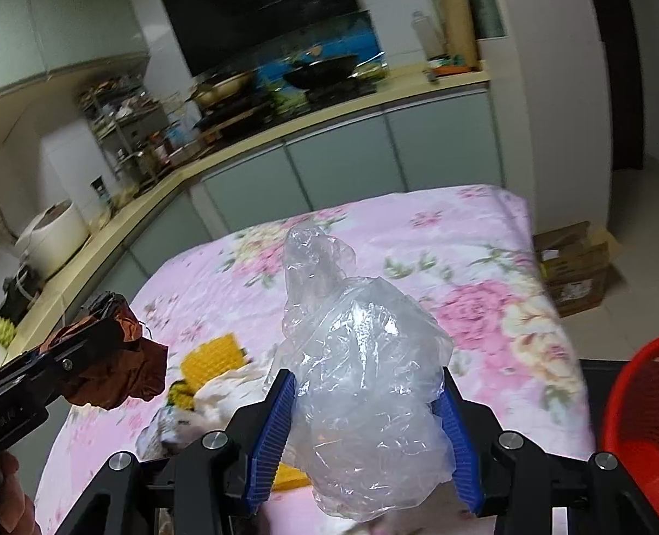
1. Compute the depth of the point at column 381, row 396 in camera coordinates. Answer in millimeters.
103 mm
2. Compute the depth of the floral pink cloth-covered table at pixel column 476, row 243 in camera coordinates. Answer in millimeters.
346 mm
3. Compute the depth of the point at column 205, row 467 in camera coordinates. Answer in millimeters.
63 mm
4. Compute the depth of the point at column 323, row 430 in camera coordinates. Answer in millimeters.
103 mm
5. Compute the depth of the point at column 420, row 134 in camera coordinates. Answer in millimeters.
1061 mm
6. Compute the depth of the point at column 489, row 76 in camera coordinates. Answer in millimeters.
887 mm
